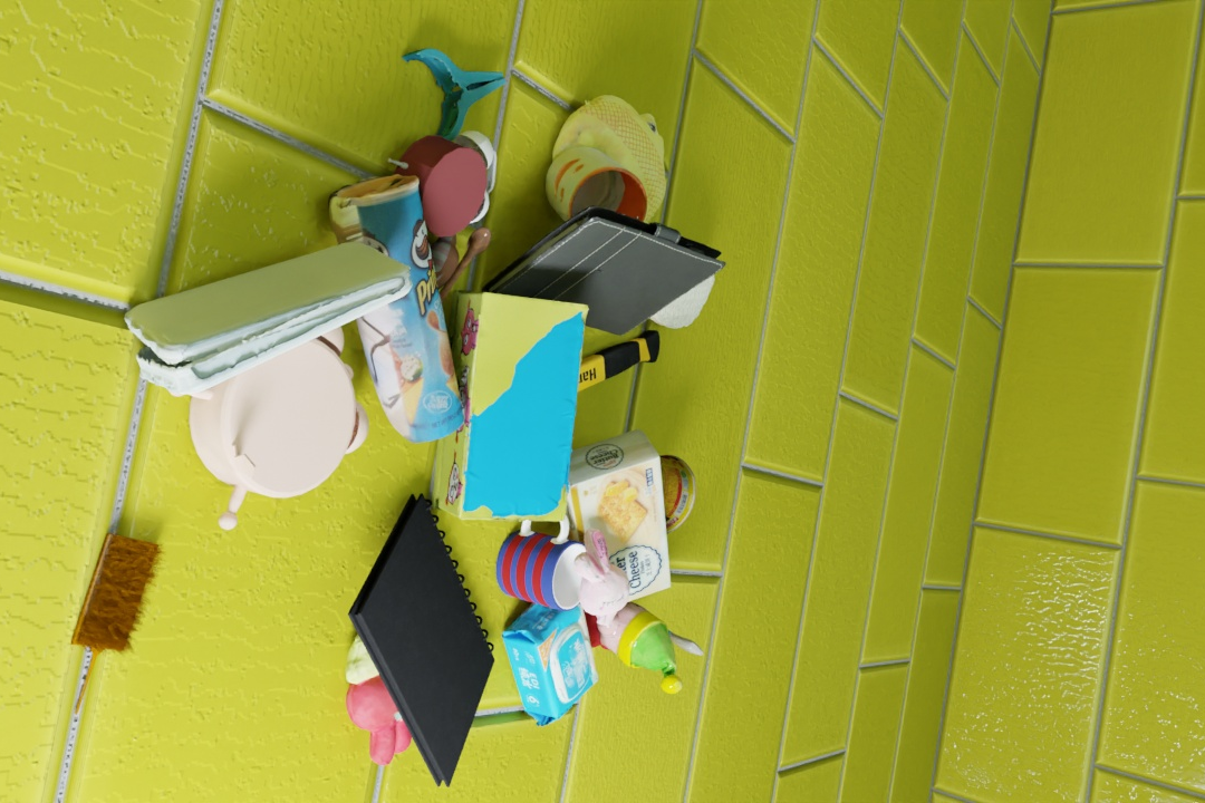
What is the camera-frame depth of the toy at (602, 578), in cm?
108.5
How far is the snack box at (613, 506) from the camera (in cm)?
114.9
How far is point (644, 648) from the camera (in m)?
1.185
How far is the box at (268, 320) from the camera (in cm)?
77.1
